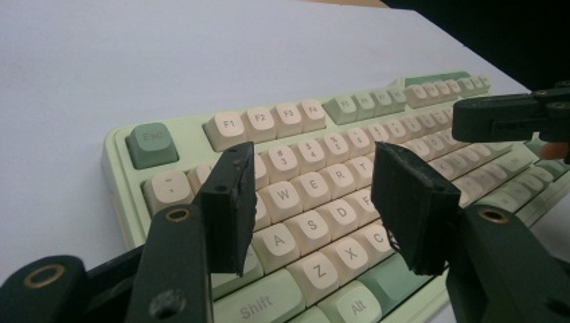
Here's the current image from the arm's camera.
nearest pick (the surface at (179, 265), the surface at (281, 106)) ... the surface at (179, 265)
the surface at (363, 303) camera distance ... 4.6 in
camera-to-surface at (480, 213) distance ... 2.6 in
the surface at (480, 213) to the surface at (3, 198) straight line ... 7.3 in
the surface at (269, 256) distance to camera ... 4.7 in
